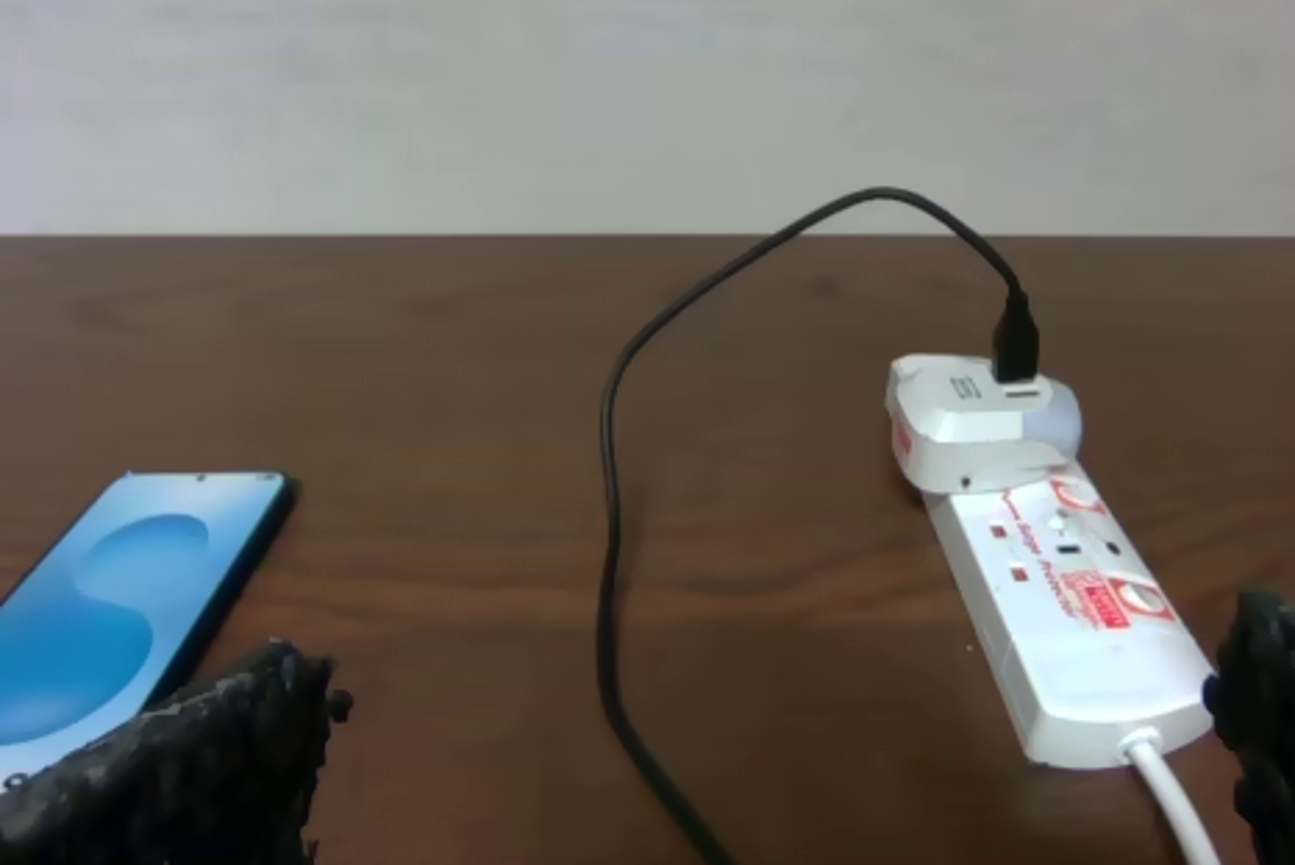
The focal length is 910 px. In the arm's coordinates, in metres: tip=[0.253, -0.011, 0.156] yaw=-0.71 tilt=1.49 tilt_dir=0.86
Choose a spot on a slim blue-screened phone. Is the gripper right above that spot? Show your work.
Slim blue-screened phone: pixel (90, 624)
Spot straight below the gripper: below the picture
Offset right in the picture: about -0.212 m
Offset up in the picture: about 0.151 m
Picture right, in the arm's axes = (cos(yaw), sin(yaw)) = (cos(-0.71), sin(-0.71)) = (0.758, -0.652)
Picture up, in the arm's axes = (-sin(yaw), cos(yaw)) = (0.652, 0.758)
Move = offset right * picture right + offset up * picture up = -0.212 * (0.758, -0.652) + 0.151 * (0.652, 0.758) = (-0.062, 0.253) m
Goal = tip + move = (0.253, -0.011) + (-0.062, 0.253) = (0.191, 0.242) m
Length of the move = sqrt((-0.062)^2 + 0.253^2) = 0.260 m
Lined up (within 0.02 m)? 0.260 >= 0.02, so no
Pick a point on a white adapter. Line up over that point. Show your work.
White adapter: pixel (960, 418)
Spot straight below the gripper: below the picture
Offset right in the picture: about 0.084 m
Offset up in the picture: about 0.217 m
Picture right, in the arm's axes = (cos(yaw), sin(yaw)) = (cos(-0.71), sin(-0.71)) = (0.758, -0.652)
Picture up, in the arm's axes = (-sin(yaw), cos(yaw)) = (0.652, 0.758)
Move = offset right * picture right + offset up * picture up = 0.084 * (0.758, -0.652) + 0.217 * (0.652, 0.758) = (0.205, 0.110) m
Goal = tip + move = (0.253, -0.011) + (0.205, 0.110) = (0.458, 0.099) m
Length of the move = sqrt(0.205^2 + 0.110^2) = 0.233 m
Lined up to begin with (within 0.02 m)? 0.233 >= 0.02, so no
